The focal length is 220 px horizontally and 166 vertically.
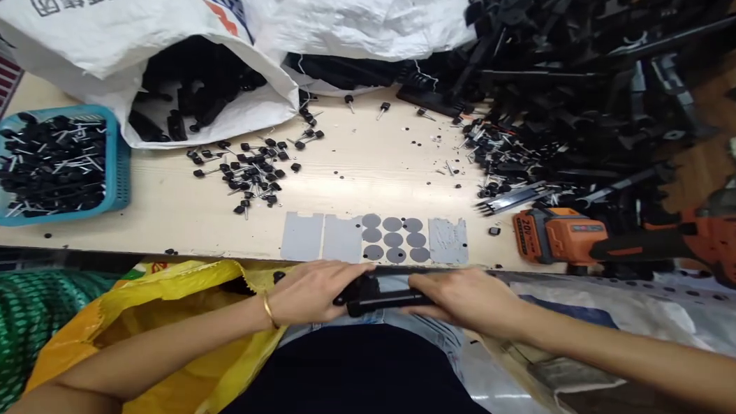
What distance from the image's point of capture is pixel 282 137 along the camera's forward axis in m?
0.395

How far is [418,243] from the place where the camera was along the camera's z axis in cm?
39.1

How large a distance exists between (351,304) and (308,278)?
58 mm

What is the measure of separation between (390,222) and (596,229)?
280 millimetres

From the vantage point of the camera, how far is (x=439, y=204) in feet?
1.350

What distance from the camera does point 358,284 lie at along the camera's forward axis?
25.1 centimetres

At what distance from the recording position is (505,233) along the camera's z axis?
0.416 m

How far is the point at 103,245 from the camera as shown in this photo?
0.324 meters

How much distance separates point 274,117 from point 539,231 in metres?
0.505

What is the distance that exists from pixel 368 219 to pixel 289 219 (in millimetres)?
140

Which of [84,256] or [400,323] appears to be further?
[84,256]

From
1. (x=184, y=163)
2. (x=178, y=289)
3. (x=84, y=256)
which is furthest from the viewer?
(x=84, y=256)

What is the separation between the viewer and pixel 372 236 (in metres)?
0.383

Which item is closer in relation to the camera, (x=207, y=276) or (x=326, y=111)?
(x=207, y=276)

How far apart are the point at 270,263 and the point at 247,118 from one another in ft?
1.182

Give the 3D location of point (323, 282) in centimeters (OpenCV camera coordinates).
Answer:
(-4.9, 10.7, 22.8)

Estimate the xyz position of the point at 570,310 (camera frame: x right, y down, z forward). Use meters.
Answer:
(0.503, 0.346, 0.624)

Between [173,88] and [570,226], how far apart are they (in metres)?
0.731

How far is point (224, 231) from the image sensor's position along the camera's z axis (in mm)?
350

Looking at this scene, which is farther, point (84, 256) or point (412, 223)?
point (84, 256)

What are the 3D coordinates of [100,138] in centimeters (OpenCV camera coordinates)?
(-43.3, -14.6, 30.1)

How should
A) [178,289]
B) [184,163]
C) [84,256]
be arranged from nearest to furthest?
[178,289]
[184,163]
[84,256]

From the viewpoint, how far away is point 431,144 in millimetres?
434
